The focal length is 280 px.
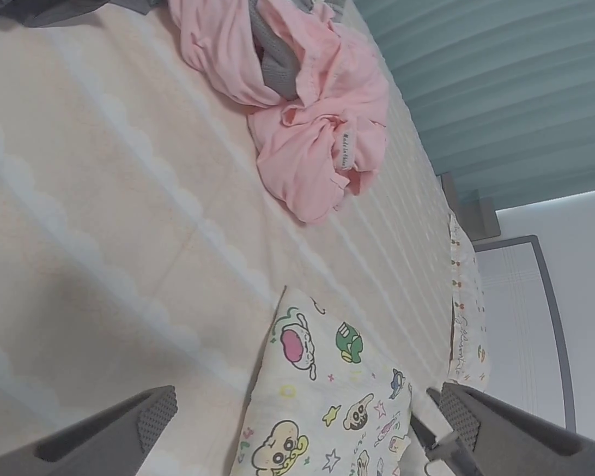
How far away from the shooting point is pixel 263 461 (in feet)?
0.519

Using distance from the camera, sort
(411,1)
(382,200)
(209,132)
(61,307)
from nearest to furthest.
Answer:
(61,307) < (209,132) < (382,200) < (411,1)

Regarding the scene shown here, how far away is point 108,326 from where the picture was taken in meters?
0.140

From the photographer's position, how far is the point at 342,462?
223mm

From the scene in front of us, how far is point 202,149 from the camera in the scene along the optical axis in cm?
22.6

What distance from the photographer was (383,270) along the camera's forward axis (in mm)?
472

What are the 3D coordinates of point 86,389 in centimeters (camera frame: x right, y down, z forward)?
(-11.4, 8.0, 11.9)

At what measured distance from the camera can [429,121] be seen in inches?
54.06

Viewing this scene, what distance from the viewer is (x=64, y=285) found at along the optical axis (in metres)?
0.126

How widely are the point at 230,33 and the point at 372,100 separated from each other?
0.176 m

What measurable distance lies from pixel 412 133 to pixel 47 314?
3.913 ft

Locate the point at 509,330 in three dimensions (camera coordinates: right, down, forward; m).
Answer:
(0.970, 0.417, 1.059)

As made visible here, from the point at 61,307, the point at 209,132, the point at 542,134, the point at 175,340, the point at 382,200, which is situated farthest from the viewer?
the point at 542,134

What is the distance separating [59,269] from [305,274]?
22.3 centimetres

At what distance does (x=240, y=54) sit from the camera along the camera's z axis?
0.692ft

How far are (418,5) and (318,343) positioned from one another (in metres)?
1.441

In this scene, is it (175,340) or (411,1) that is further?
(411,1)

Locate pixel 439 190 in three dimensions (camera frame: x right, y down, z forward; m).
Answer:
(0.687, -0.235, 1.271)

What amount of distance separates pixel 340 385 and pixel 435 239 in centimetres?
81.5

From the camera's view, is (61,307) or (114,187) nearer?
(61,307)

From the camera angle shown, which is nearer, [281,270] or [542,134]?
[281,270]

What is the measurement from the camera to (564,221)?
125.0cm

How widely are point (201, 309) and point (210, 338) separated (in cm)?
2.2
